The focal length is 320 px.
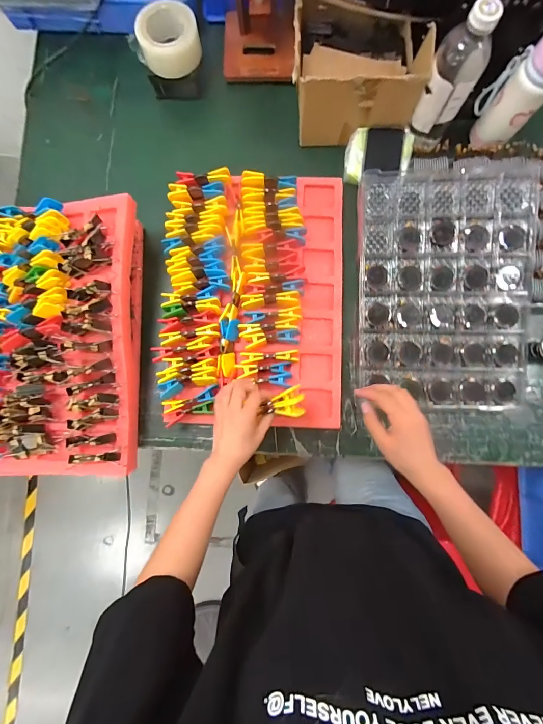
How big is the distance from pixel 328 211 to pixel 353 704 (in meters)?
0.698

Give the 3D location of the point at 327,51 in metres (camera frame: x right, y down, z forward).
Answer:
(0.112, -0.623, 0.652)

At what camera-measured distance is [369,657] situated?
9.40 inches

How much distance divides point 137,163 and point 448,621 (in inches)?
37.07

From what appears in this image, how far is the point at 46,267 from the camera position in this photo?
57.3 centimetres

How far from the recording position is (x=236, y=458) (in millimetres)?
466

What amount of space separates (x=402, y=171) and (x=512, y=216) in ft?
0.714

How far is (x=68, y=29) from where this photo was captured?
69.9 centimetres

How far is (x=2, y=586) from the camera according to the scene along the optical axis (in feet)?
4.303

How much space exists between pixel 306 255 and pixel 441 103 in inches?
13.42

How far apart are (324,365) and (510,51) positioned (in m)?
0.684

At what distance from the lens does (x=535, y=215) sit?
0.571 m

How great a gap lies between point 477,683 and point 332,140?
0.833m

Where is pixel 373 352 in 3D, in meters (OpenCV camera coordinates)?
(0.191, -0.019, 0.607)

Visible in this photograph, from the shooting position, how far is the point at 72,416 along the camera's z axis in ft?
1.935

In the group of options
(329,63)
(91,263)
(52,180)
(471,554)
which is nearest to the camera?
(471,554)

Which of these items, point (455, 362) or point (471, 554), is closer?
point (471, 554)

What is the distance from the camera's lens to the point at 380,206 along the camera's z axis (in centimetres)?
61.1

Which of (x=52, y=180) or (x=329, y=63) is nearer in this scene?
(x=329, y=63)

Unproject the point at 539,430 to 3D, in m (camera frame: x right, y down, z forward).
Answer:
(0.512, 0.131, 0.620)

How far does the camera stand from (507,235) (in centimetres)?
58.2

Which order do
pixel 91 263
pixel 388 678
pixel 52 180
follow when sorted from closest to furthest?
pixel 388 678
pixel 91 263
pixel 52 180

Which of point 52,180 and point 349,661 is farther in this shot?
point 52,180
